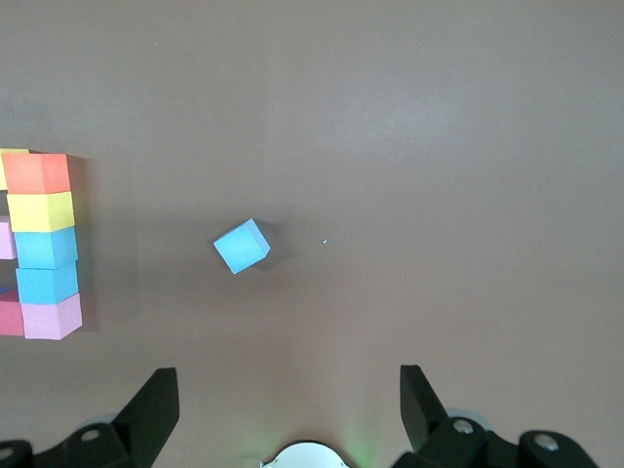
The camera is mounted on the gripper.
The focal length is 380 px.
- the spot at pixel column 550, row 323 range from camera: 65.7 cm
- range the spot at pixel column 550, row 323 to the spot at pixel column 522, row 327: 4.9 cm
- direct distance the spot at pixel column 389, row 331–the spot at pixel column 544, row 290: 27.5 cm
